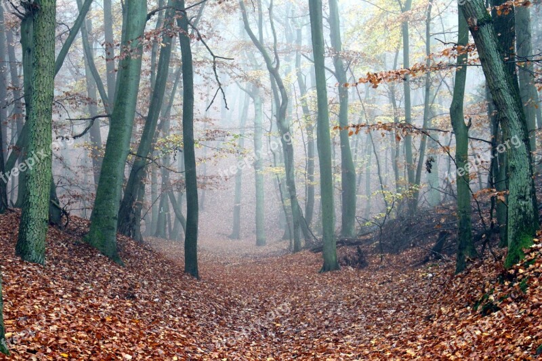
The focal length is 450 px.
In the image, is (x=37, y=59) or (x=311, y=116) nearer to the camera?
(x=37, y=59)

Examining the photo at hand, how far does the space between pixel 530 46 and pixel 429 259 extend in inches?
224

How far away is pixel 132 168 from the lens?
12.3m

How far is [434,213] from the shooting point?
12.6 metres

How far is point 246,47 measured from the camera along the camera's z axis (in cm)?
2361

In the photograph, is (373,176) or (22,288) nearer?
(22,288)

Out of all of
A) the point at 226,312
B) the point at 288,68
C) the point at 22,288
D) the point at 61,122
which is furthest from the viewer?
the point at 288,68

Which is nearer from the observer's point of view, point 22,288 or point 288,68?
point 22,288

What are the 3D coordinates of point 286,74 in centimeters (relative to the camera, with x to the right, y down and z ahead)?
(91, -633, 2706)

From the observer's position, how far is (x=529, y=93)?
34.4 ft

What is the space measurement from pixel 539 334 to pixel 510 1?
4671mm

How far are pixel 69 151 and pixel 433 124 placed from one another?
2749 cm

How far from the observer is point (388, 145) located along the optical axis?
27.1 meters

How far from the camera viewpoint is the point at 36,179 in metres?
7.32

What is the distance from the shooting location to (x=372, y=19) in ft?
66.0

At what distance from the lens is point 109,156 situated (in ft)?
32.2

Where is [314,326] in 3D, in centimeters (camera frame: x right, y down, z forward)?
(79, 270, 840)

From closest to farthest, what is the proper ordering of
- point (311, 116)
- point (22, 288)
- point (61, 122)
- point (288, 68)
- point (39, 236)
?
point (22, 288)
point (39, 236)
point (61, 122)
point (311, 116)
point (288, 68)

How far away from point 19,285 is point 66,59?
30840 mm

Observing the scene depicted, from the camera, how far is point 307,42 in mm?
45188

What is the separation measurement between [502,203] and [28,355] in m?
7.56

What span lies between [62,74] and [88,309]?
93.9 ft

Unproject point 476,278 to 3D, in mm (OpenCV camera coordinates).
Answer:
(3229, 1532, 7137)
